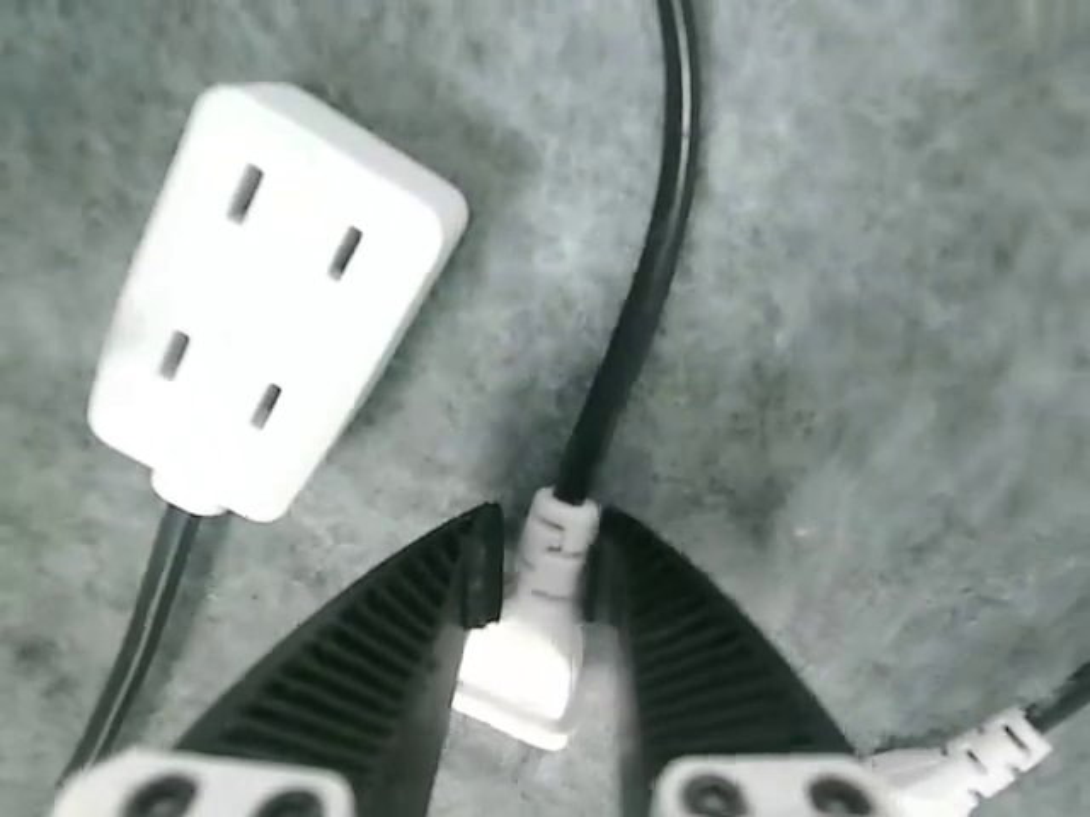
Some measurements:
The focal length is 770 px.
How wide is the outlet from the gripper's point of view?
Around 34mm.
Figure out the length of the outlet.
Around 56mm.
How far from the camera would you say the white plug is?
Around 125mm.
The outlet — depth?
Around 100mm.
